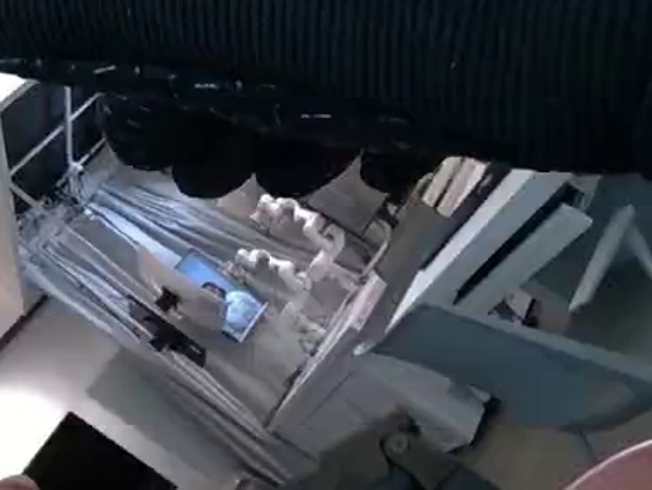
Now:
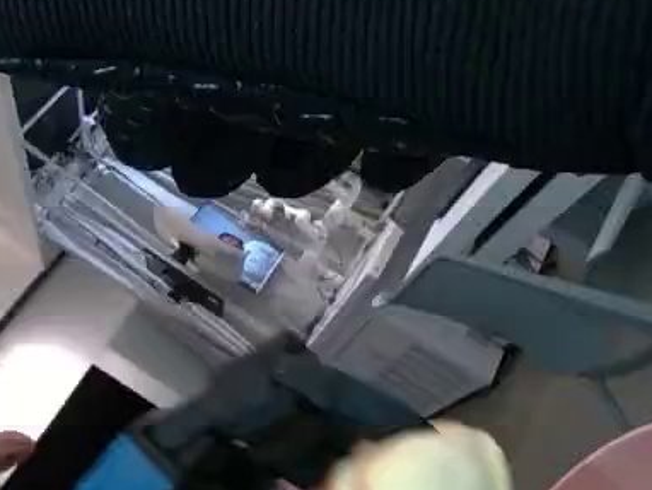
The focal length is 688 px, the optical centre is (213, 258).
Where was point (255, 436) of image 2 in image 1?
moved
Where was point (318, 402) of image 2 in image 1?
moved
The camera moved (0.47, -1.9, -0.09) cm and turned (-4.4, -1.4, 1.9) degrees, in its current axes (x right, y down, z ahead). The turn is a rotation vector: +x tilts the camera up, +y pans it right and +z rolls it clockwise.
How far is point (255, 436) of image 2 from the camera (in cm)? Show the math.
Same point in image 1: it moved, so can't triangulate
Depth by eye ≈ 22.2 cm
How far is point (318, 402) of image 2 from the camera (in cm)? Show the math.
Same point in image 1: it moved, so can't triangulate
Depth by eye ≈ 21.8 cm
